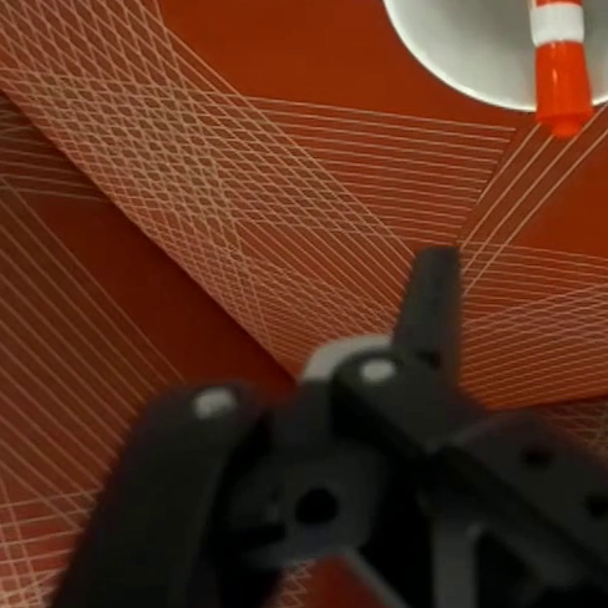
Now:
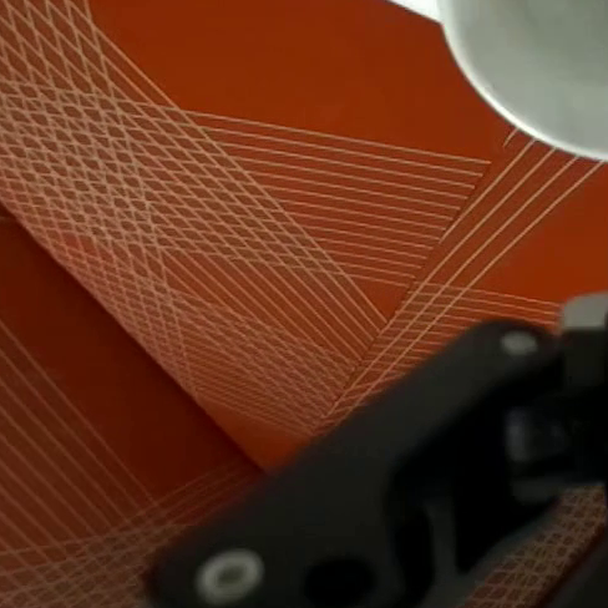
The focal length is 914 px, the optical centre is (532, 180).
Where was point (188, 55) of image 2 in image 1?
[246, 48]
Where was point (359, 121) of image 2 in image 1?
[397, 98]
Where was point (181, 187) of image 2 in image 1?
[248, 165]
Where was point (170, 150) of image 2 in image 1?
[236, 132]
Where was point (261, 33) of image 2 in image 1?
[306, 25]
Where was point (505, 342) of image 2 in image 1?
on the gripper
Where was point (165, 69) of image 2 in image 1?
[227, 61]
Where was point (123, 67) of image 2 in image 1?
[192, 62]
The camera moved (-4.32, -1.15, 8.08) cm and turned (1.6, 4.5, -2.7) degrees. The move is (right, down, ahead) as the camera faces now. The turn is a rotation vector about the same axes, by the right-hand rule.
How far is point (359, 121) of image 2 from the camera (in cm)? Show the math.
Match in image 1: (397, 98)
Lens distortion: small
With the camera's turn undone = (397, 98) rotated by (-1.6, -4.5, 2.7) degrees = (327, 115)
Shift in x = 327 - 359 = -32 px
Pixels from centre = 327 - 532 = -205 px
Depth = (focal length * move right - pixels from centre * move ahead) / shift = (914 * (-4.32) - (-205) * 8.08) / (-32) = (-3948.48 - (-1656.4)) / (-32) = -2292.08 / (-32) = 71.6 cm
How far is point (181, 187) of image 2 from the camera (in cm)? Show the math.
Match in image 1: (248, 165)
Lens distortion: small
With the camera's turn undone = (248, 165) rotated by (-1.6, -4.5, 2.7) degrees = (168, 175)
Shift in x = 168 - 181 = -13 px
Pixels from centre = 168 - 532 = -364 px
Depth = (focal length * move right - pixels from centre * move ahead) / shift = (914 * (-4.32) - (-364) * 8.08) / (-13) = (-3948.48 - (-2941.12)) / (-13) = -1007.36 / (-13) = 77.5 cm
